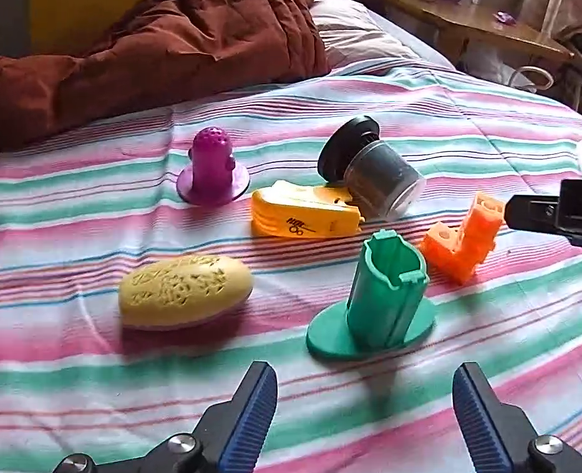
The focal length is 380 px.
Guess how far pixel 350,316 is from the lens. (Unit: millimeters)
Depth: 194 millimeters.
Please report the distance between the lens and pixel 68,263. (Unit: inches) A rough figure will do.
About 9 inches.
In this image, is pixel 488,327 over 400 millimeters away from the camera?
No
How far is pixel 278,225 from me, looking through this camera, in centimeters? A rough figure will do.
Approximately 24 centimeters.
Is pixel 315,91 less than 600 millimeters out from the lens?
Yes
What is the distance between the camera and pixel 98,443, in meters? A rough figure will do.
0.15 meters from the camera.
